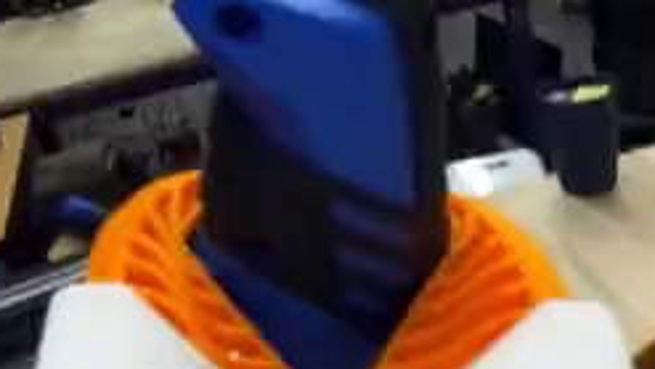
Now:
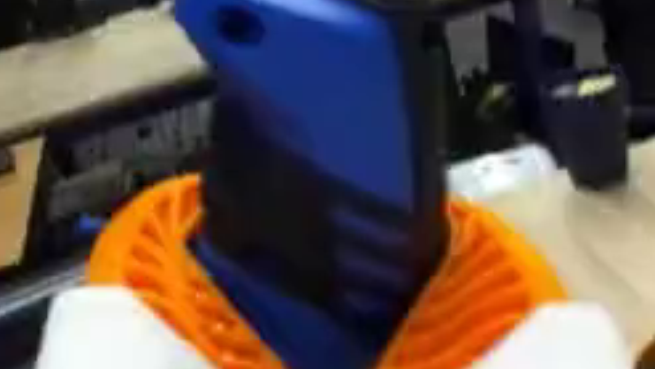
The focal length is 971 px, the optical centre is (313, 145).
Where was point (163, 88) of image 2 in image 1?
[148, 70]
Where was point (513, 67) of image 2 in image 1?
[500, 68]
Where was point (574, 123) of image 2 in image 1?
[565, 129]
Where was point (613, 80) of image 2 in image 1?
[608, 89]
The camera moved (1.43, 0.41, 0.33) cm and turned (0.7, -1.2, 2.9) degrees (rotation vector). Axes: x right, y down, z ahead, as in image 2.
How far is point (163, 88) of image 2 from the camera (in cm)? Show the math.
In image 1: (148, 70)
Lens distortion: small
Without the rotation = (148, 70) rotated by (-0.7, 1.2, -2.9) degrees = (166, 90)
Shift in x = 166 - 163 = 3 px, too small to triangulate
Estimated depth ~ 246.4 cm
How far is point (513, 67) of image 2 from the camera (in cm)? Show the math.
In image 1: (500, 68)
Lens distortion: small
Without the rotation = (500, 68) rotated by (-0.7, 1.2, -2.9) degrees = (517, 70)
Shift in x = 517 - 513 = 4 px, too small to triangulate
Estimated depth ~ 262.0 cm
